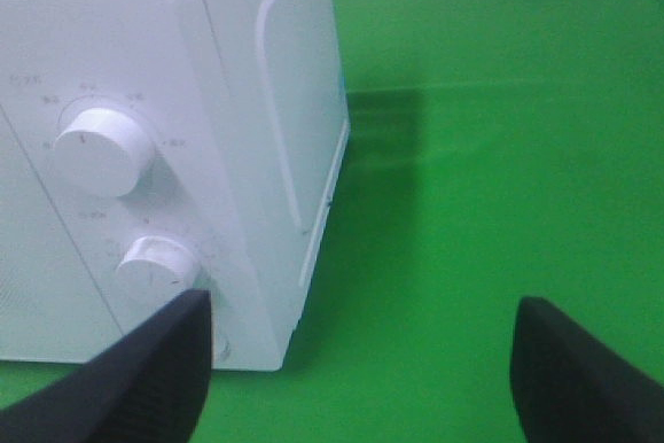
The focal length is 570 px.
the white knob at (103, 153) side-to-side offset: 109 millimeters left
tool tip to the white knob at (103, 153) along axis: 134 millimeters
